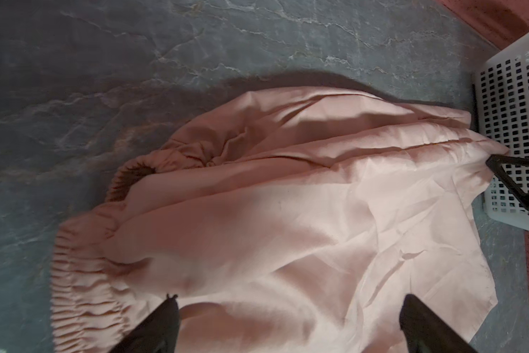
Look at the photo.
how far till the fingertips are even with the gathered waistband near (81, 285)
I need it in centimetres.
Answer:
3.6 centimetres.
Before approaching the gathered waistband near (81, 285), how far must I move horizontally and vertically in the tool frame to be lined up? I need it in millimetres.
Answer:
Left 120 millimetres, down 29 millimetres.
